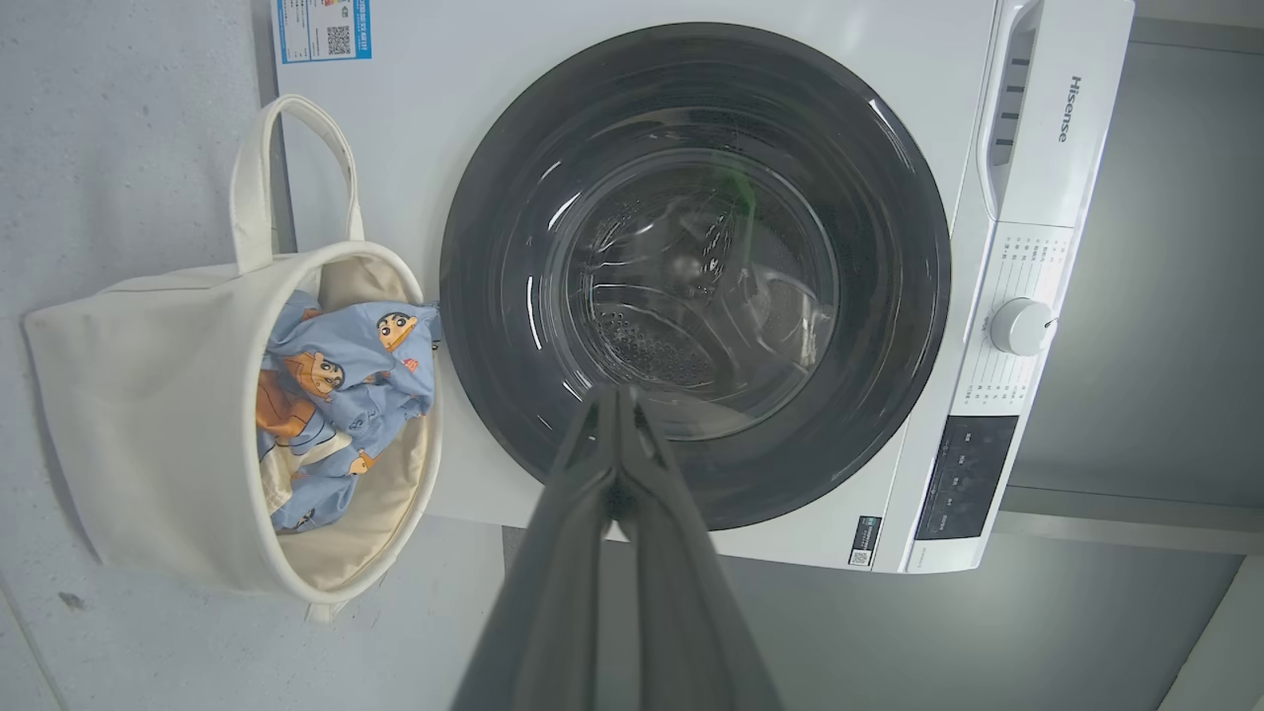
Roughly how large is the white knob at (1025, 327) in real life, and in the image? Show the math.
Real size ≈ 6.4 cm
Edge pixels: (992, 317), (1051, 335)
Apparent size = √((1051 − 992)² + (335 − 317)²) = 62 px
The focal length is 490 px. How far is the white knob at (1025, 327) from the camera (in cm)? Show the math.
Depth = focal length × real size ÷ apparent size = 490 × 6.4 ÷ 62 = 50.6 cm
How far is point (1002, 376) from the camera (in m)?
0.559
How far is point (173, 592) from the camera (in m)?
0.490
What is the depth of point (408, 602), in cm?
97.7
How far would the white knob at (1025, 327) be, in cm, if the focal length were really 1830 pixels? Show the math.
Depth = focal length × real size ÷ apparent size = 1830 × 6.4 ÷ 62 = 188.9 cm
